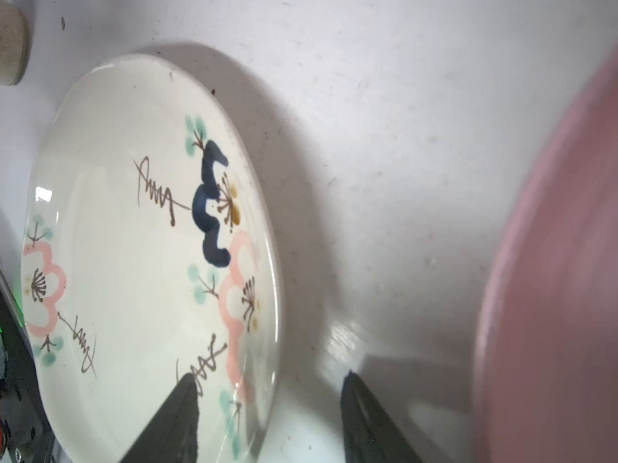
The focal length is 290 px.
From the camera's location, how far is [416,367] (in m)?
0.095

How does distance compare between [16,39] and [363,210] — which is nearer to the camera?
[363,210]

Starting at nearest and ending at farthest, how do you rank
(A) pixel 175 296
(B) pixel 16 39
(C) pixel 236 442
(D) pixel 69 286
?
(C) pixel 236 442
(A) pixel 175 296
(D) pixel 69 286
(B) pixel 16 39

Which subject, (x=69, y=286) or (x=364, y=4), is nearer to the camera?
(x=364, y=4)

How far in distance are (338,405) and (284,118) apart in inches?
3.85

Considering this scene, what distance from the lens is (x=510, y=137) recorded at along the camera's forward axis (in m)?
0.081

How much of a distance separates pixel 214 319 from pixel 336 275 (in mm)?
54

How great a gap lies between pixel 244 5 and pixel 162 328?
0.137 metres

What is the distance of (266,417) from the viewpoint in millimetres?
94

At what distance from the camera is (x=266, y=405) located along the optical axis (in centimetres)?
9.5

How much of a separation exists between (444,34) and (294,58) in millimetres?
47

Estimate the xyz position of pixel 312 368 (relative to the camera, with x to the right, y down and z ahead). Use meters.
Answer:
(0.000, 0.047, 0.110)

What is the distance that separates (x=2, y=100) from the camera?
0.762 feet

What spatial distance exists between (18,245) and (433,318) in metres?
0.317

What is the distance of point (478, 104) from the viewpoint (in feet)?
0.273

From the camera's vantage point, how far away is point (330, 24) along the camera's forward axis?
98mm

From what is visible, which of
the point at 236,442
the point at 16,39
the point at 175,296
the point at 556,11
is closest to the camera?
the point at 556,11

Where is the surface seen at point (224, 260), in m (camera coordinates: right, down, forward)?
(-0.034, 0.011, 0.112)

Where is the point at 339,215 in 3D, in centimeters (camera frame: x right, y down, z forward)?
(0.9, -0.5, 10.1)

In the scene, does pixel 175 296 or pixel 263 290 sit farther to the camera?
pixel 175 296

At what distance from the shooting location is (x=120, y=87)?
0.398 feet

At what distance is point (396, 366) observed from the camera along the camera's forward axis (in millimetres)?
97

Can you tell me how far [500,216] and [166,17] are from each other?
6.32 inches
